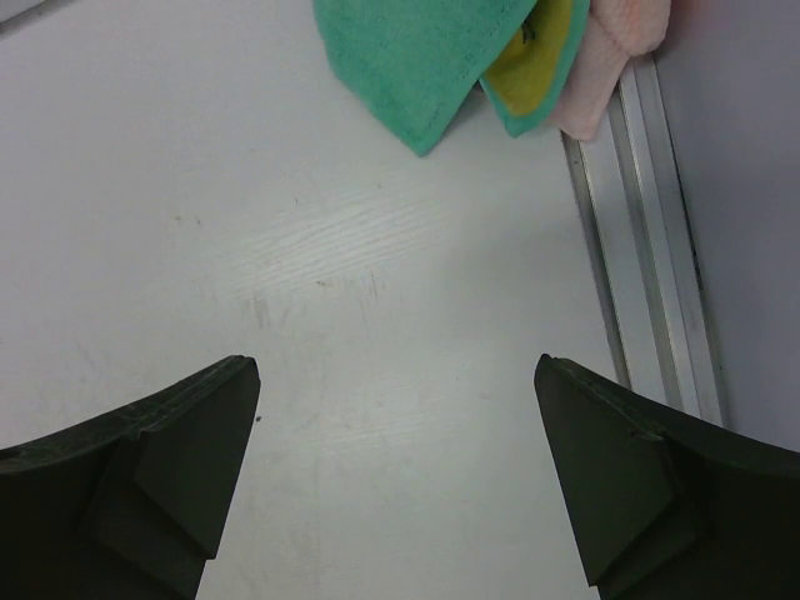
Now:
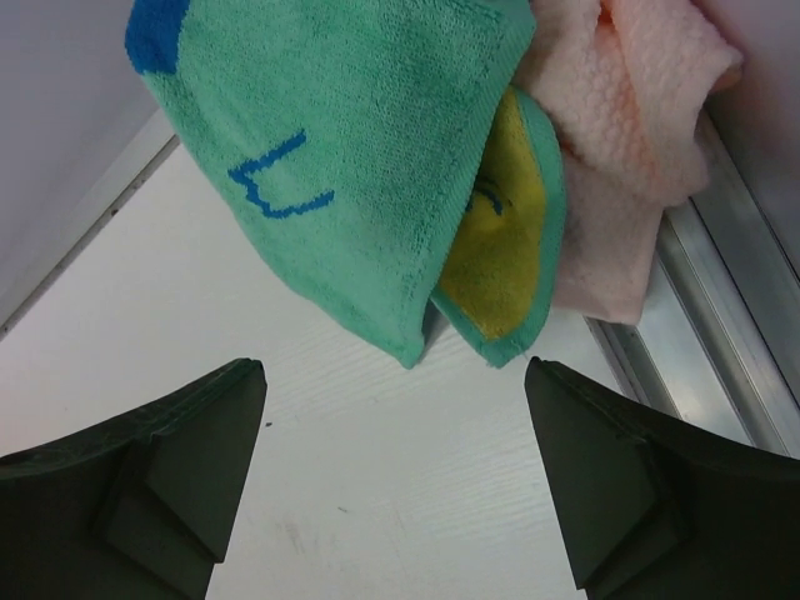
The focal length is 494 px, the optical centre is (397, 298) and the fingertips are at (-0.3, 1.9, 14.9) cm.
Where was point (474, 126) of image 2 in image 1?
out of view
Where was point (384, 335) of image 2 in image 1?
[408, 124]
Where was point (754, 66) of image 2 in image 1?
out of view
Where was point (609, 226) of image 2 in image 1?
[592, 65]
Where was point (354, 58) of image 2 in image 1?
out of view
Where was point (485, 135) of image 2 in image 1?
out of view
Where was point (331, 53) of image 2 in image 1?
out of view
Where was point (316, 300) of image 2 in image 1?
[357, 85]
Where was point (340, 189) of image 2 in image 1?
out of view
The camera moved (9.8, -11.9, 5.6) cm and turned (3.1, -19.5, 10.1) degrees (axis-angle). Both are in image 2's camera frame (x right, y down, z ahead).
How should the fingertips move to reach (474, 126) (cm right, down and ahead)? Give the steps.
Same point in image 1: out of view, so can't triangulate
Depth ≈ 15.6 cm
Right of the camera = (x - centre x) × depth / focal length = (474 - 397) × 15.6 / 494 = 2.4 cm
Down from the camera = (y - centre y) × depth / focal length = (126 - 298) × 15.6 / 494 = -5.4 cm
From the fingertips = (right, down, depth) - fingertips = (2.4, -5.4, 15.6) - (-0.3, 1.9, 14.9) = (2.7, -7.3, 0.7) cm
If I closed now, would that point be between the fingertips? no
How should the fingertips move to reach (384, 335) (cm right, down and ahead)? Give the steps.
Same point in image 1: (408, 124)
Lens distortion: small
Corrected for the turn = (408, 124) rotated by (-3.1, 19.5, -10.1) degrees = (551, 130)
Parallax in y = 130 - 335 = -205 px
Pixels from centre = 130 - 298 = -168 px
Depth = (focal length × move down - pixels from centre × move ahead) / parallax = (494 × (-11.9) - (-168) × 5.6) / (-205) = (-5878.6 - (-940.8)) / (-205) = -4937.8 / (-205) = 24.1 cm
Right of the camera = (x - centre x) × depth / focal length = (384 - 397) × 24.1 / 494 = -0.6 cm
Down from the camera = (y - centre y) × depth / focal length = (335 - 298) × 24.1 / 494 = 1.8 cm
From the fingertips = (right, down, depth) - fingertips = (-0.6, 1.8, 24.1) - (-0.3, 1.9, 14.9) = (-0.3, -0.1, 9.2) cm
If I closed now, would that point be between the fingertips? no
